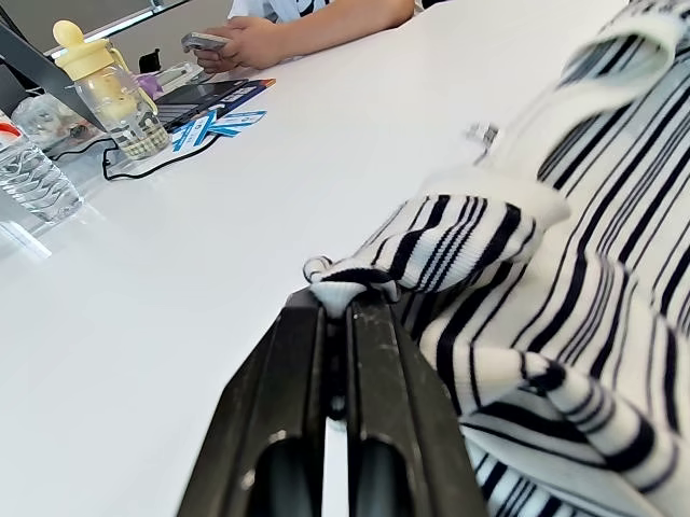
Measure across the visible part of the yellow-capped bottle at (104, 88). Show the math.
Actual size ≈ 8.0 cm
Edge pixels: (86, 102), (129, 71)
Size in pixels = √((129 − 86)² + (102 − 71)²) = 53 px
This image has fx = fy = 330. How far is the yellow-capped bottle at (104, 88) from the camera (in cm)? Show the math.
Distance = focal length × actual size / size in pixels = 330 × 8.0 / 53 = 49.8 cm
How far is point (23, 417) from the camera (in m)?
0.222
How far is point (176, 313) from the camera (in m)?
0.250
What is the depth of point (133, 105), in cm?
50.6
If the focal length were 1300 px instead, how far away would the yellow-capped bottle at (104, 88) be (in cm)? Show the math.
Distance = focal length × actual size / size in pixels = 1300 × 8.0 / 53 = 196.2 cm
